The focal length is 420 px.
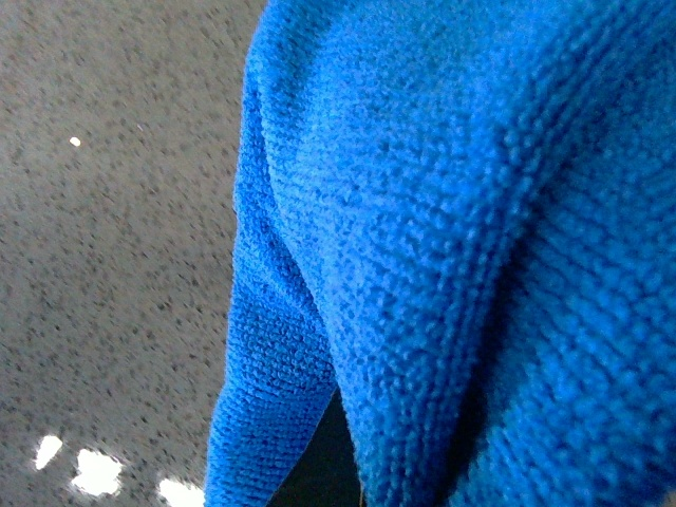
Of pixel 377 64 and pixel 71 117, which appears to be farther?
pixel 71 117

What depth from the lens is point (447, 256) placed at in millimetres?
54

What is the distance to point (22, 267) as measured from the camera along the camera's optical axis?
18.7 cm

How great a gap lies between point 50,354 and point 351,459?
170mm

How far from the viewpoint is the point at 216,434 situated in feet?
0.36

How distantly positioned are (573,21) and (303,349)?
0.08m

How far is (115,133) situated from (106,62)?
0.04 metres

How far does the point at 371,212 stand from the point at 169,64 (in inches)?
6.50

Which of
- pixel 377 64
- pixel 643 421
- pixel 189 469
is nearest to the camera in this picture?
pixel 643 421

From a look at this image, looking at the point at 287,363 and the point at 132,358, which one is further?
the point at 132,358

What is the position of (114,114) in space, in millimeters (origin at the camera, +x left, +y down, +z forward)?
(100, -64, 186)

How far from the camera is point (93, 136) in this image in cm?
18.7

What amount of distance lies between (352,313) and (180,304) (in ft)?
0.40

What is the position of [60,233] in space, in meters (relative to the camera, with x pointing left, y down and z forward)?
(0.123, -0.011, 0.184)

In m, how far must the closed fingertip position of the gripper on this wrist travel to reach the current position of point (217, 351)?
0.08

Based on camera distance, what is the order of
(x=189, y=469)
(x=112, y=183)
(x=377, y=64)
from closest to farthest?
(x=377, y=64)
(x=189, y=469)
(x=112, y=183)

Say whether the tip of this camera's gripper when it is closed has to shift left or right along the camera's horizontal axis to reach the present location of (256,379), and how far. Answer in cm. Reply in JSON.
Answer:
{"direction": "left", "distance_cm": 2.8}

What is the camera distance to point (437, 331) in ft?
0.18

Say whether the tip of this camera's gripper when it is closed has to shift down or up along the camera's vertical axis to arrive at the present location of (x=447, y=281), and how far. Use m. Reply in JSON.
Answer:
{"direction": "up", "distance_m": 0.020}

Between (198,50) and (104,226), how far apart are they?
0.282ft

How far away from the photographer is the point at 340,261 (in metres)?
0.06

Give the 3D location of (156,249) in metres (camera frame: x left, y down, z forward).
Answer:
(0.074, -0.004, 0.170)

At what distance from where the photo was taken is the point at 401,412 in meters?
0.06

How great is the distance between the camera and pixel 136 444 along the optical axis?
16.1 cm

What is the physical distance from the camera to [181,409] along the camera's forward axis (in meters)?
0.16

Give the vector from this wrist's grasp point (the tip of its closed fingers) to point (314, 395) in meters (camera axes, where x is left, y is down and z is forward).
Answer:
(0.014, 0.011, 0.003)

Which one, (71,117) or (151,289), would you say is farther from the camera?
(71,117)
